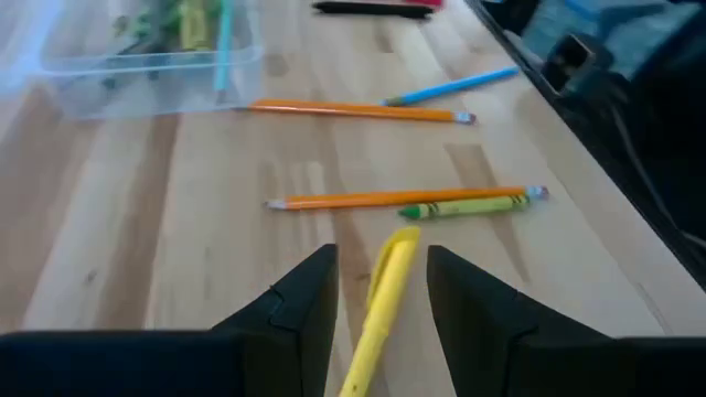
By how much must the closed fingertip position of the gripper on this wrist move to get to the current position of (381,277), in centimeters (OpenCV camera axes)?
(0.3, 2.0, 7.4)

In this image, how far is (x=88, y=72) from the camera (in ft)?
0.627

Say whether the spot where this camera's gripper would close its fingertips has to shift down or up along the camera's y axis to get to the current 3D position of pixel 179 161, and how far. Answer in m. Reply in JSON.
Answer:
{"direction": "up", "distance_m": 0.043}

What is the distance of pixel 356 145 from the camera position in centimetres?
24.7

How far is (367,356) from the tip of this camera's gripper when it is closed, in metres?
0.066

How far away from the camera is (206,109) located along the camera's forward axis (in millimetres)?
240

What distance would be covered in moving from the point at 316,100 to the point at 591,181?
219 millimetres

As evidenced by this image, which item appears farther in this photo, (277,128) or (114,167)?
(277,128)

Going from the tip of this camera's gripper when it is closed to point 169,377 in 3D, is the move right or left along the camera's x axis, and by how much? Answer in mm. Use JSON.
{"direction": "left", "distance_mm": 28}

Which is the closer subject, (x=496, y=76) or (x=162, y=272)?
(x=162, y=272)

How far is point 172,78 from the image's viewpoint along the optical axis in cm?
21.1

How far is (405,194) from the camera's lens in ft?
0.721

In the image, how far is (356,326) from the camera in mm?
168

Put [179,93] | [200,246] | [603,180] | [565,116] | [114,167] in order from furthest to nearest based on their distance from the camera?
1. [565,116]
2. [603,180]
3. [179,93]
4. [114,167]
5. [200,246]

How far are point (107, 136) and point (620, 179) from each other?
36.1 cm

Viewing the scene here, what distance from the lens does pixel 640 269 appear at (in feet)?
0.733

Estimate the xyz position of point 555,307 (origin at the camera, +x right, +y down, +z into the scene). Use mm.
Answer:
(110, 58, 194)

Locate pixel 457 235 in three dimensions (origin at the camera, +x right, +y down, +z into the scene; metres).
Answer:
(0.061, 0.020, 0.214)

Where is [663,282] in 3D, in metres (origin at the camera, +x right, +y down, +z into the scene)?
(0.192, 0.051, 0.220)

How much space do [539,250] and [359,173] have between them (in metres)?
0.122

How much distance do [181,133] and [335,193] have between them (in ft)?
0.344

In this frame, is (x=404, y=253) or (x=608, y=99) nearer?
(x=404, y=253)

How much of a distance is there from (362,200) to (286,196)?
0.045 m

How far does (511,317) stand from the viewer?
2.51 inches

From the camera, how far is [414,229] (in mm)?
207

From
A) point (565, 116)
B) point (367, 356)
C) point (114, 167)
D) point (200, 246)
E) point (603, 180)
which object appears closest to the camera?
point (367, 356)

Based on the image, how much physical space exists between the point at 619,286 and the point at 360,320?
0.162m
